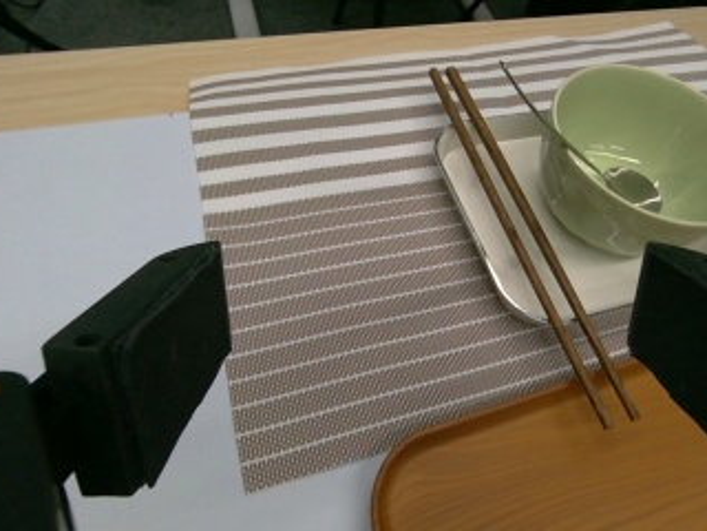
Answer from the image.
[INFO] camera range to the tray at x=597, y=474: 216 millimetres
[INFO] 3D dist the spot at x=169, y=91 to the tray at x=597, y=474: 356 millimetres
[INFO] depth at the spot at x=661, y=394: 237 millimetres
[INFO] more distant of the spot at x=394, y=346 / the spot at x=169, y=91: the spot at x=169, y=91
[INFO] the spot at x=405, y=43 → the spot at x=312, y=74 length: 100 millimetres
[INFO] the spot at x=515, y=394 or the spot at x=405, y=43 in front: the spot at x=515, y=394
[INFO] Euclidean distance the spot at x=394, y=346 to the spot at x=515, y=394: 67 millimetres
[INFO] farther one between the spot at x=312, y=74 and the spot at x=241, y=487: the spot at x=312, y=74
